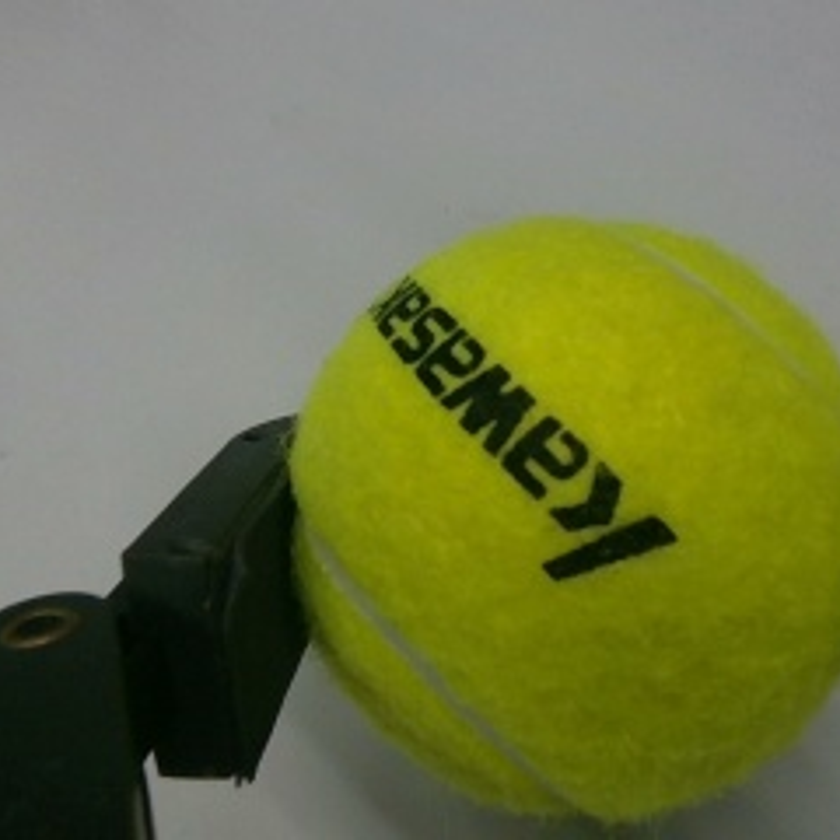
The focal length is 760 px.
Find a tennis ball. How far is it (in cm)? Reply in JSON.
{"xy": [586, 488], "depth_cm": 6.5}
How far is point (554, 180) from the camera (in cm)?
17.1
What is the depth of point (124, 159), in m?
0.175
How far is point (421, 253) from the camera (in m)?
0.162
